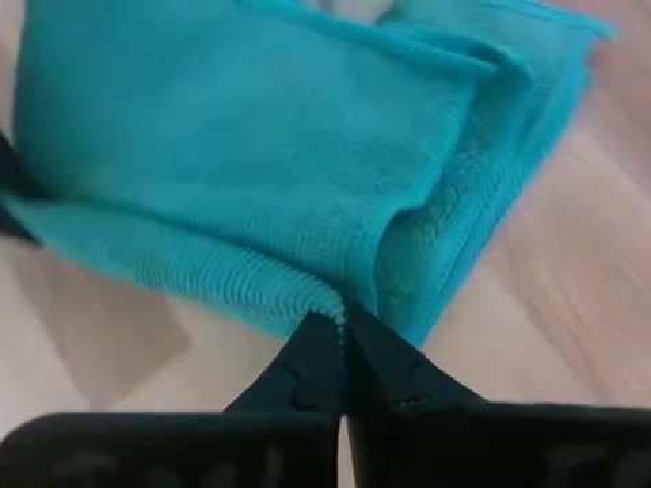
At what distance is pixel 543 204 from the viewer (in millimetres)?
130

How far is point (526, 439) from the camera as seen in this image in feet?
0.12

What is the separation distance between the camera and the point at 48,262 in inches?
5.96

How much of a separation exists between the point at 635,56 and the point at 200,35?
0.430 feet

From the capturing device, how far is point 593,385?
0.12 m

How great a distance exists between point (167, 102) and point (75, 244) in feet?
0.19

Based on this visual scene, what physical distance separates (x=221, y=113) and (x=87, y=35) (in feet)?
0.20

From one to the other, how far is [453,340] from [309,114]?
0.265ft

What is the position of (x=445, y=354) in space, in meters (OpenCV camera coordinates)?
(0.034, 0.032, 0.130)

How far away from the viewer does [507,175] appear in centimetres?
12.9

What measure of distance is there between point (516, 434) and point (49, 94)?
0.589 ft

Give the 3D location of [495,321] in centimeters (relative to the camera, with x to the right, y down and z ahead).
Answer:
(4.8, 2.2, 12.9)

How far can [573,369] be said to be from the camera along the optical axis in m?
0.12

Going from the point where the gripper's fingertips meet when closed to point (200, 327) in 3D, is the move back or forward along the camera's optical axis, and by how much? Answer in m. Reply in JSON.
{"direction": "forward", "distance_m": 0.032}

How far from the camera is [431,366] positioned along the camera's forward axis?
7.4cm

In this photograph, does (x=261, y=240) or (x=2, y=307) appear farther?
(x=2, y=307)

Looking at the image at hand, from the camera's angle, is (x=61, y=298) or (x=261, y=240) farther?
(x=61, y=298)

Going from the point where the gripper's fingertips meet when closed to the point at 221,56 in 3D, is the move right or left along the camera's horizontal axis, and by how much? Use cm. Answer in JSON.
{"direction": "left", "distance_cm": 3.6}

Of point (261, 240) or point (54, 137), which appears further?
point (54, 137)

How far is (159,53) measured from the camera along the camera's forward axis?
149 millimetres

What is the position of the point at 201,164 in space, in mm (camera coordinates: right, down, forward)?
(-41, -26, 141)

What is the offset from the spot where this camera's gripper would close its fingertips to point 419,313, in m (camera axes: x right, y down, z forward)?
(0.026, 0.001, 0.016)

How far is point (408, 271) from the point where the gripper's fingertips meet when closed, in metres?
0.03

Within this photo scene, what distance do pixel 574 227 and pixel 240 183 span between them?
97 millimetres

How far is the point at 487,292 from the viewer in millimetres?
130
